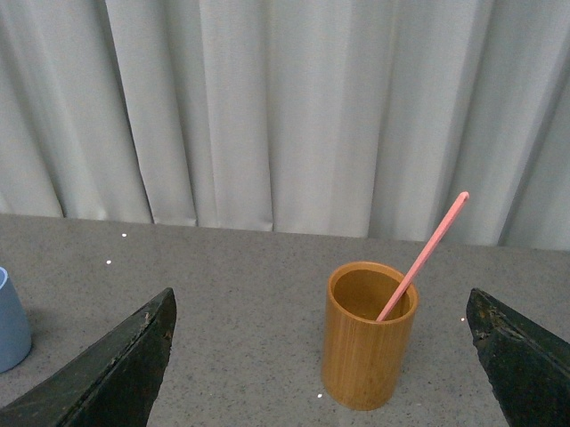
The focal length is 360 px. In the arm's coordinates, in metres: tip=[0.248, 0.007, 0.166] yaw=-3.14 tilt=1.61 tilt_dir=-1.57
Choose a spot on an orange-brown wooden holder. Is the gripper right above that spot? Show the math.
Orange-brown wooden holder: at (367, 334)
Spot straight below the gripper: below the picture
Gap right in the picture: about 0.056 m
Gap up in the picture: about 0.143 m
Picture right, in the arm's axes = (cos(yaw), sin(yaw)) = (cos(-3.14), sin(-3.14)) = (-1.000, -0.002)
Picture up, in the arm's axes = (-sin(yaw), cos(yaw)) = (0.002, -1.000)
Move = gap right * picture right + gap up * picture up = 0.056 * (-1.000, -0.002) + 0.143 * (0.002, -1.000) = (-0.056, -0.143) m
New position = tip + move = (0.248, 0.007) + (-0.056, -0.143) = (0.192, -0.136) m
Distance to move = sqrt((-0.056)^2 + (-0.143)^2) = 0.154 m
Lined up (within 0.02 m)? 0.154 >= 0.02, so no
